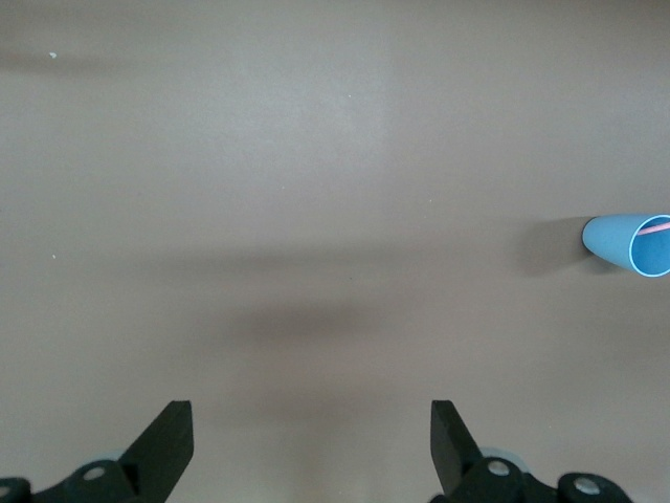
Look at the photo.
Prompt: Between the spot at (x=503, y=480) and the spot at (x=562, y=231), how far is it in m?
Response: 0.580

Prompt: Determine whether the spot at (x=314, y=23) or the spot at (x=449, y=278) is closer to the camera.
Response: spot at (x=314, y=23)

Prompt: Can you tell me whether the spot at (x=503, y=480) or the spot at (x=622, y=272) is closer to the camera?
Response: spot at (x=503, y=480)

